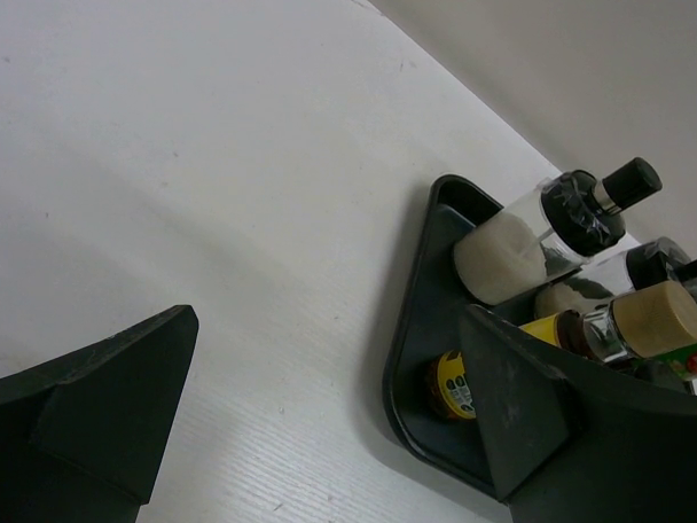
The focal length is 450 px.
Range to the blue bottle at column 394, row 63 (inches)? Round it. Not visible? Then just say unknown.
unknown
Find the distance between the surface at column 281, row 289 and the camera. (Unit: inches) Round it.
roughly 11 inches
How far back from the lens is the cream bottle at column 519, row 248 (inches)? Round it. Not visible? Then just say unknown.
roughly 12 inches
